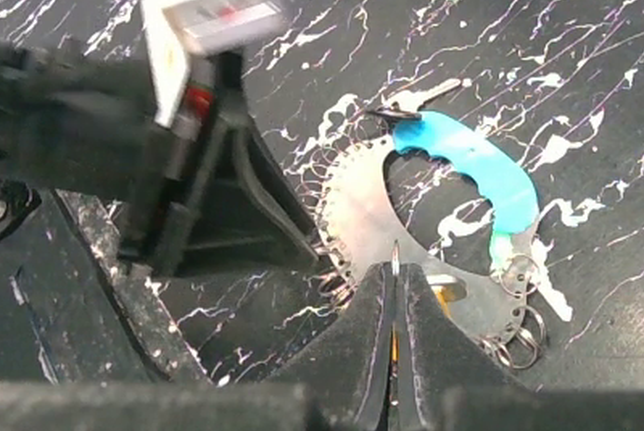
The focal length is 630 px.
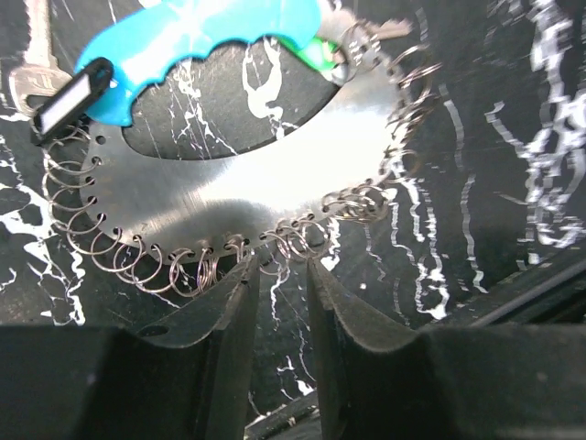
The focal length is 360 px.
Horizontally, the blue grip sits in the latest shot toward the left.
